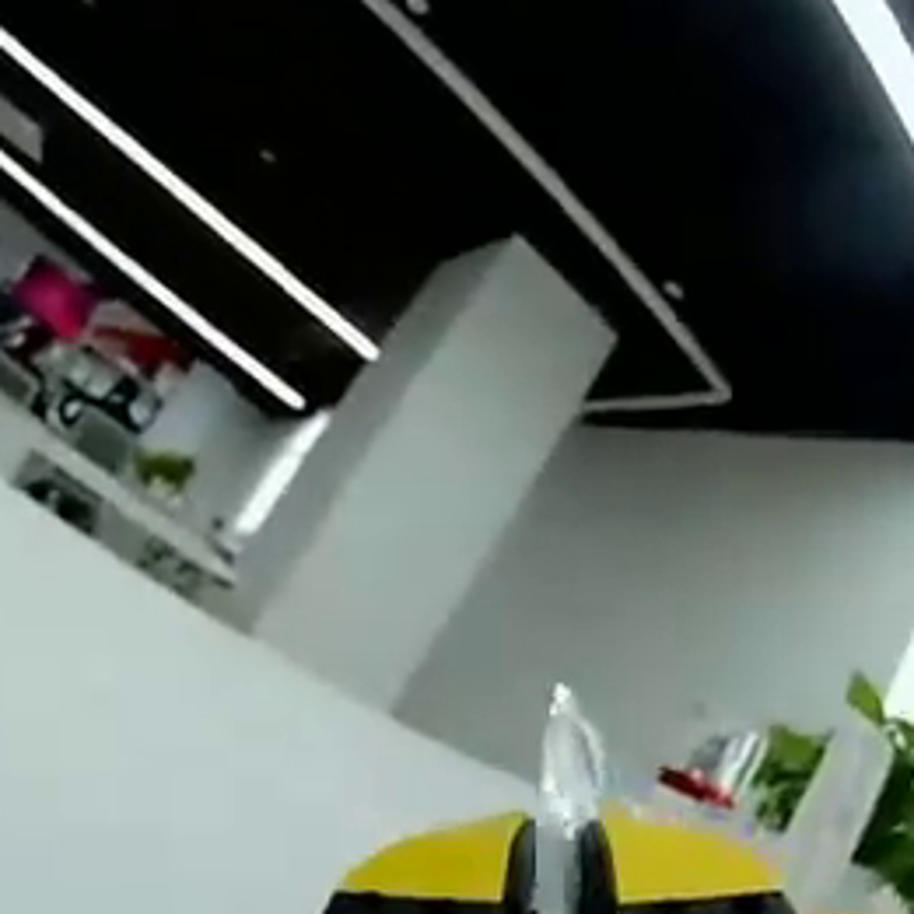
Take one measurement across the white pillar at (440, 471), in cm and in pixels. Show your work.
Real size ≈ 86.4 cm
Edges: (342, 409), (514, 517)
Size in pixels = sqrt((514 - 342)^2 + (517 - 409)^2) = 203 px
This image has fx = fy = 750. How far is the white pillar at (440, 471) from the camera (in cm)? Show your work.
Distance from the camera = focal length * real size / size in pixels = 750 * 86.4 / 203 = 319.2 cm
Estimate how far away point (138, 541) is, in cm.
322.7
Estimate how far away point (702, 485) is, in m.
3.29
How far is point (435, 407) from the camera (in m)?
2.94
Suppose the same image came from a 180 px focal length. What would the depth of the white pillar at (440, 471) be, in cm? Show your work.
Distance from the camera = focal length * real size / size in pixels = 180 * 86.4 / 203 = 76.6 cm
